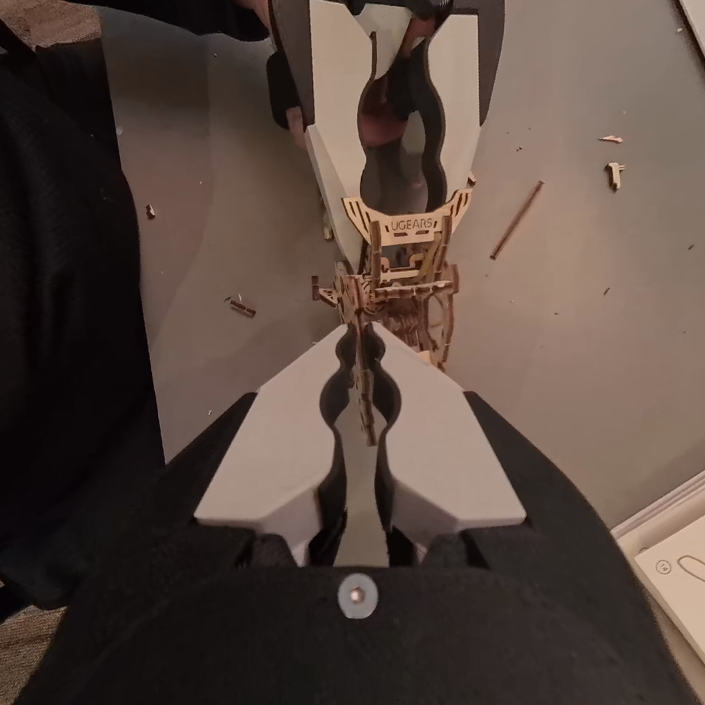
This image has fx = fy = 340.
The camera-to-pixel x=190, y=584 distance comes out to five centimetres.
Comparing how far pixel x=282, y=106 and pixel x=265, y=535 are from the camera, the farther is pixel x=282, y=106.
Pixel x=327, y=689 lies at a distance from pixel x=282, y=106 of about twenty-one centimetres.
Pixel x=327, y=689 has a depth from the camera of four centimetres.
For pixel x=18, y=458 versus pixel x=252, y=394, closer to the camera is pixel x=252, y=394.
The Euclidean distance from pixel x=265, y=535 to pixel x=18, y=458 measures twenty-two centimetres.
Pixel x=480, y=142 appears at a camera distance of twenty-two centimetres.
